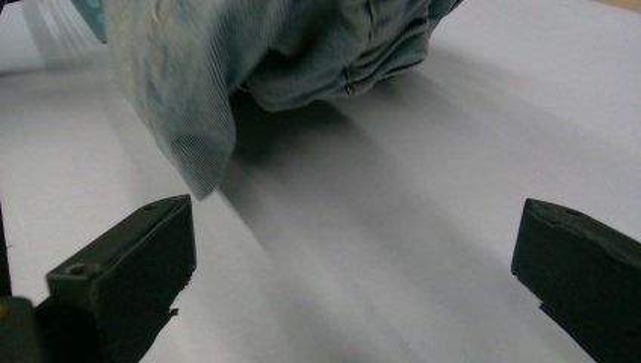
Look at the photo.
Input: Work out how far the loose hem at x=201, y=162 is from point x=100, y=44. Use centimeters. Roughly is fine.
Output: ~29 cm
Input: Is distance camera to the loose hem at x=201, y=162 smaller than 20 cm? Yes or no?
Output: yes
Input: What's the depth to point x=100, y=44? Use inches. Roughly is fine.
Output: Its depth is about 13 in.
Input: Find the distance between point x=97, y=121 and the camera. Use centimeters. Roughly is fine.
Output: Its depth is about 26 cm.
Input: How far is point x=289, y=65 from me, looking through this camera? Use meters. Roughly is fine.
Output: Estimated at 0.16 m.
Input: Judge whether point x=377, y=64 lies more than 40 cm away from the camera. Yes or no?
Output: no
